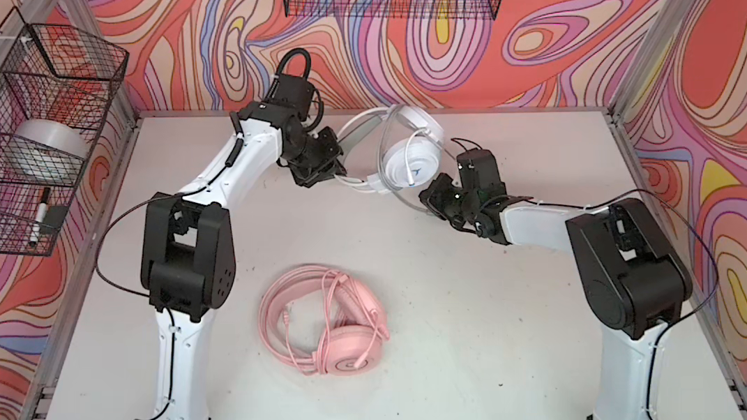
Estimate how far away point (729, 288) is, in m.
0.916
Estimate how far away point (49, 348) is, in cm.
91.8
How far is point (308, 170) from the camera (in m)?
0.855
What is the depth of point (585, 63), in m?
1.199
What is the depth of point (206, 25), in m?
1.103
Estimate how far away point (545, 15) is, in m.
1.100
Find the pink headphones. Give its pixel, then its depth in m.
(356, 338), 0.794 m
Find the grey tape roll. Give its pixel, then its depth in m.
(63, 139), 0.751 m
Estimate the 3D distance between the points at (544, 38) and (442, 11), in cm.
25.2
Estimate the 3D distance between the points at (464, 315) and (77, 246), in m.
0.773
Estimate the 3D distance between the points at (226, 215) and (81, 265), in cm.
62.3
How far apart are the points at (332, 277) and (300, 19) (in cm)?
55.5
